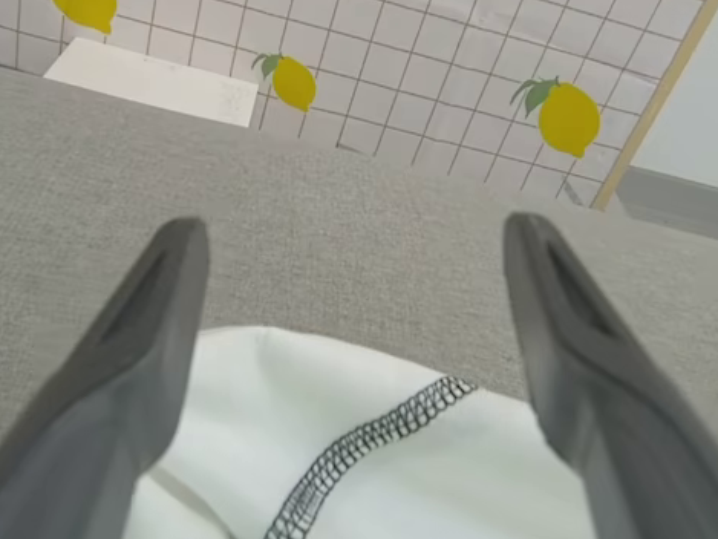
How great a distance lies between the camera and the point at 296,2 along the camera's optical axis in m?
0.799

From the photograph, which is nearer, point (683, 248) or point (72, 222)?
point (72, 222)

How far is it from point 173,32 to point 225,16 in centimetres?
6.5

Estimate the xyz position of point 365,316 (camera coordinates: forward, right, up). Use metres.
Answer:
(0.277, 0.002, -0.016)

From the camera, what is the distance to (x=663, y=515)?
6.9 cm

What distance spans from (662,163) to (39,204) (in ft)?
3.500

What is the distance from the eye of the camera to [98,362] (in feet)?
0.268

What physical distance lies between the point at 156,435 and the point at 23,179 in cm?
23.2

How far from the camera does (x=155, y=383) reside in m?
0.085

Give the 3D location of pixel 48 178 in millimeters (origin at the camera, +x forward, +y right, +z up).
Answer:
(288, -123, 37)

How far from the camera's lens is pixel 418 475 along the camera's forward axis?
0.630 ft

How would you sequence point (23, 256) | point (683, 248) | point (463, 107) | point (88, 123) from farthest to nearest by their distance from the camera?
point (463, 107) > point (683, 248) > point (88, 123) > point (23, 256)

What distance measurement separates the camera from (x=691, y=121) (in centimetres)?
110.9

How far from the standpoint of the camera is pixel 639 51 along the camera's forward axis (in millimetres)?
844

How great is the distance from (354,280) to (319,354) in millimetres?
100

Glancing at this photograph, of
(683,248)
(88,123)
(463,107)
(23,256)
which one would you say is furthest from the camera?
(463,107)

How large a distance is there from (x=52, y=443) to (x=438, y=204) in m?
0.305

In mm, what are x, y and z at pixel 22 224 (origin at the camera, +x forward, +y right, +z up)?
(263, -122, 17)

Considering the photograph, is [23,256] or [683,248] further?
[683,248]

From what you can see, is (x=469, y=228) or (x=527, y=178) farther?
(x=527, y=178)

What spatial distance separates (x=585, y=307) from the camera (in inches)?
3.59

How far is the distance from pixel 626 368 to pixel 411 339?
19.5 centimetres

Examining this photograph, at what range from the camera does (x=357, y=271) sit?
11.68 inches
